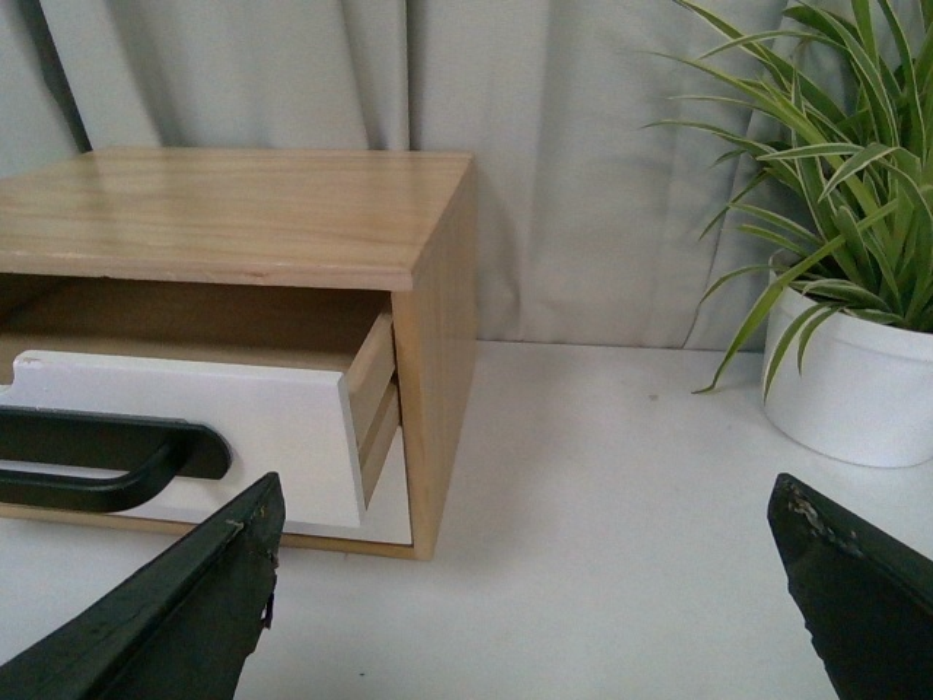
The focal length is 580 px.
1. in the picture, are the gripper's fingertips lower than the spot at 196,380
Yes.
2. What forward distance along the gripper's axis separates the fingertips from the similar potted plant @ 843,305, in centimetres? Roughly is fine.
Roughly 30 cm ahead of the tips.
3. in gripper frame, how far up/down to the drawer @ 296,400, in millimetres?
The gripper should go 57 mm down.
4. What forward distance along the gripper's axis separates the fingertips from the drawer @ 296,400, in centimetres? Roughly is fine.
Roughly 11 cm ahead of the tips.
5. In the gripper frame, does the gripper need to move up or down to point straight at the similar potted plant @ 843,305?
It's down in the gripper's frame.
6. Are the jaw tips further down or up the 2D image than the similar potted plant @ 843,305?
The jaw tips are further down in the 2D image.
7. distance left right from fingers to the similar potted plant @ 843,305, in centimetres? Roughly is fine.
Maybe 26 cm right.
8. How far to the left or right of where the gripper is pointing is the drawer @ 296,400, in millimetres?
Best guess: 74 mm left.
